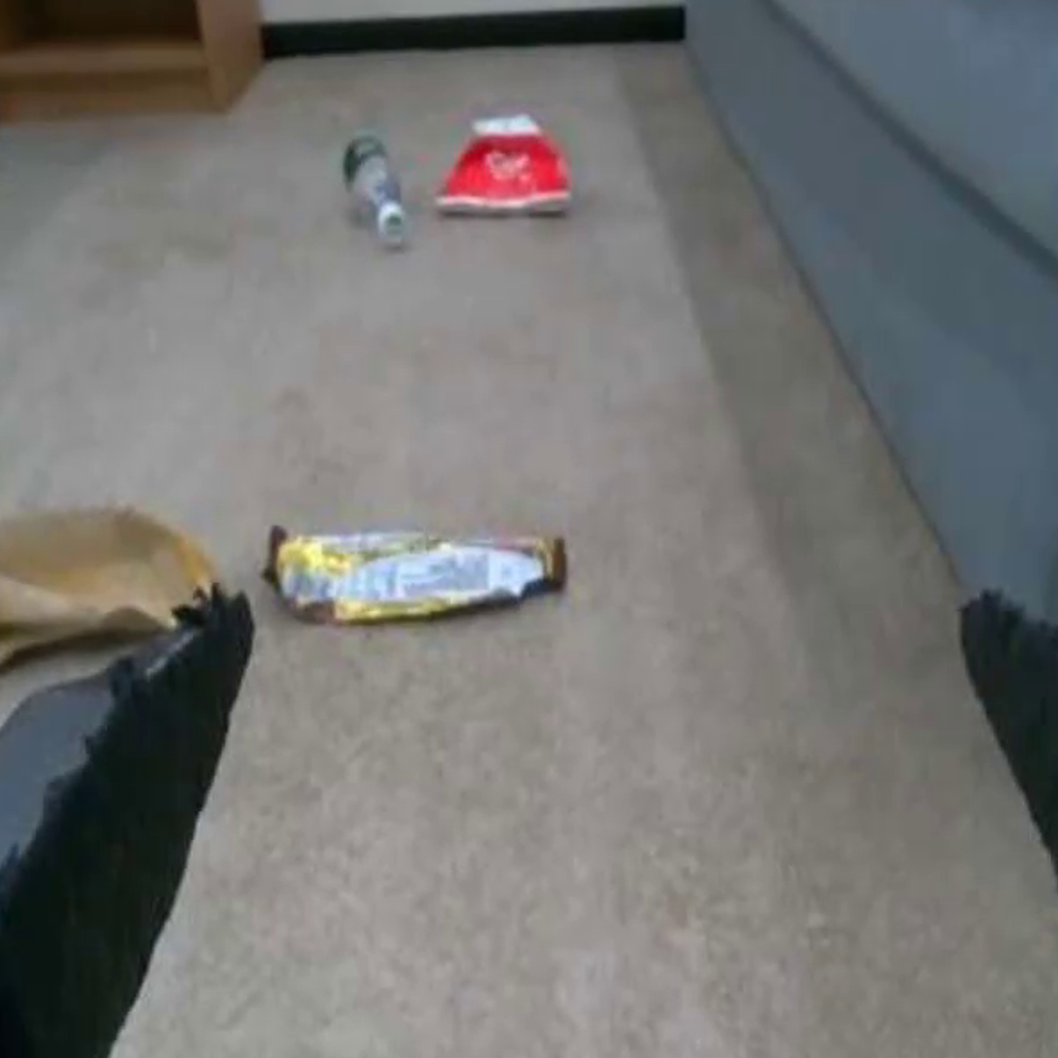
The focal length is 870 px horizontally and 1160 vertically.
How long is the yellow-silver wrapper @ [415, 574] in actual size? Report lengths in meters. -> Best guess, 0.200 m.
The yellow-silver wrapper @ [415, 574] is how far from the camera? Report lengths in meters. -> The depth is 0.579 m.
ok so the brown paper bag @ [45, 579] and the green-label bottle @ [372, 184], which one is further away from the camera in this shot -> That's the green-label bottle.
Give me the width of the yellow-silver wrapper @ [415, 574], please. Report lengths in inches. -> 2.5 in, roughly.
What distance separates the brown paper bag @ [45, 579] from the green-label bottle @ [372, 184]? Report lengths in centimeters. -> approx 60.4 cm
